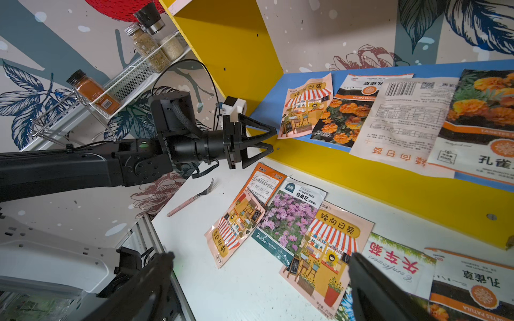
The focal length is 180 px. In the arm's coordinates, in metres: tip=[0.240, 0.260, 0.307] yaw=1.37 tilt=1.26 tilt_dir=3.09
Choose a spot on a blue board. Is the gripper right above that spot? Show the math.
Blue board: at (266, 114)
Going straight down, the gripper lands at: (336, 318)
Offset right in the picture ≈ -0.050 m
Offset up in the picture ≈ 0.367 m
Picture right, in the arm's axes = (cos(yaw), sin(yaw)) = (cos(1.37), sin(1.37)) = (0.199, 0.980)
Picture up, in the arm's axes = (-sin(yaw), cos(yaw)) = (-0.980, 0.199)
Move = offset right × picture right + offset up × picture up = -0.050 × (0.199, 0.980) + 0.367 × (-0.980, 0.199) = (-0.370, 0.024) m
New position = tip + move = (0.240, 0.260) + (-0.370, 0.024) = (-0.130, 0.284) m
Length of the move = √((-0.370)² + 0.024²) = 0.371 m
Lined up (within 0.02 m)? 0.371 ≥ 0.02, so no
